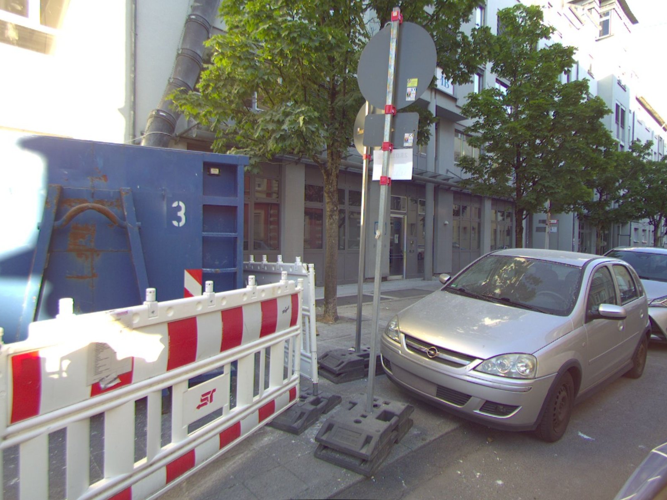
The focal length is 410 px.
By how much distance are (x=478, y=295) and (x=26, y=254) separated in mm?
3864

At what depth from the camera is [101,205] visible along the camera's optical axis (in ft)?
9.58

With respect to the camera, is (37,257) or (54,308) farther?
(54,308)

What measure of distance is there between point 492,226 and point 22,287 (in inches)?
750

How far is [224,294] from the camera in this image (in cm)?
375

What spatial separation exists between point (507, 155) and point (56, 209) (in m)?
9.81

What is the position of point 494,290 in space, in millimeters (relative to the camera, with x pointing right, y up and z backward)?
(1632, -395, -4186)

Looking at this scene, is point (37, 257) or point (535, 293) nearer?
point (37, 257)

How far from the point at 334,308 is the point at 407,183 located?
8.13 m

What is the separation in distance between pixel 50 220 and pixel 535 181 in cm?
1164

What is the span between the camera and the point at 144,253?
10.9ft

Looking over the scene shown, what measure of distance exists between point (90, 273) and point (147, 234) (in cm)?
49

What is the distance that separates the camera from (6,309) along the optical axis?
291 centimetres

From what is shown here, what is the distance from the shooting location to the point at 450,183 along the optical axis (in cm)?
1490

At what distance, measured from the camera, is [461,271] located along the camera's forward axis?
4.69 metres

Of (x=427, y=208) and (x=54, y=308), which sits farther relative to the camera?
(x=427, y=208)

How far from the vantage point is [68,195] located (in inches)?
120

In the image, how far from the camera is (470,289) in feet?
14.2

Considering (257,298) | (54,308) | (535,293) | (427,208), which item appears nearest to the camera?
(54,308)

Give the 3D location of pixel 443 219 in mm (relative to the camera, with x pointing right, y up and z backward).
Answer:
(4421, 1163, -16507)

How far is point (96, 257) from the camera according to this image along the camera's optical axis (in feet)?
10.4

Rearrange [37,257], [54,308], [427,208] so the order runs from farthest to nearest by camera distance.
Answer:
1. [427,208]
2. [54,308]
3. [37,257]

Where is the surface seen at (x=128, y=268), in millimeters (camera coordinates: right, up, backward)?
(-1612, -142, -3255)
